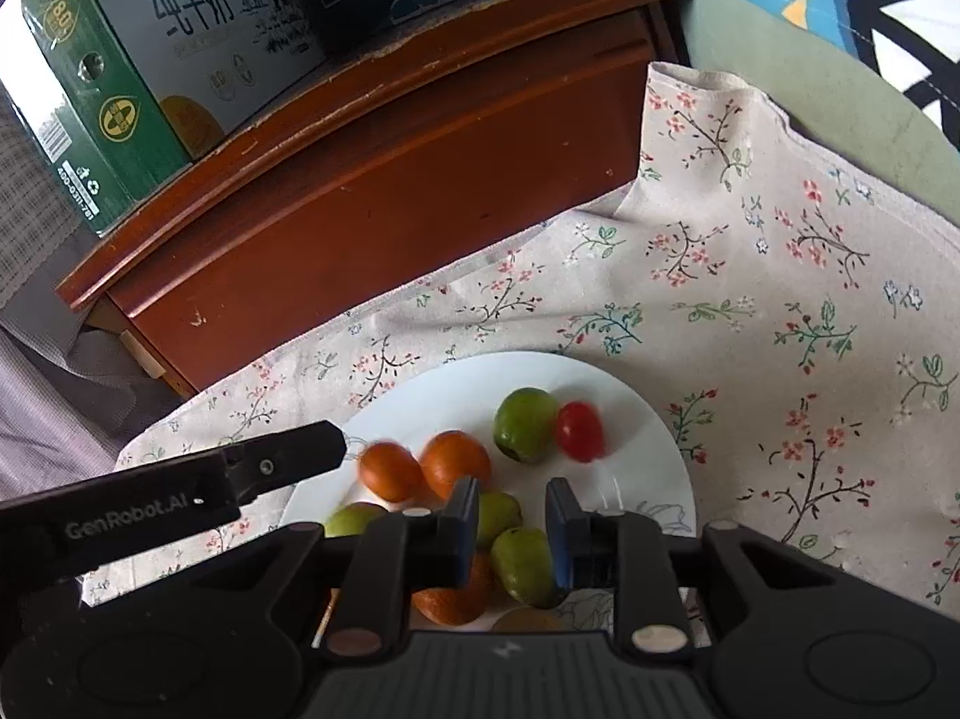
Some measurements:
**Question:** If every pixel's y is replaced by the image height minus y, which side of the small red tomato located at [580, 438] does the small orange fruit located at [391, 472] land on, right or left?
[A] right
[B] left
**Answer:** B

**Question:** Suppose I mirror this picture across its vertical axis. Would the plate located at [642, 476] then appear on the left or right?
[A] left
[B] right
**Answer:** A

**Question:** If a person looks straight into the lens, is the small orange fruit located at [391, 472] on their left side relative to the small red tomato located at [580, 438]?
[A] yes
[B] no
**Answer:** B

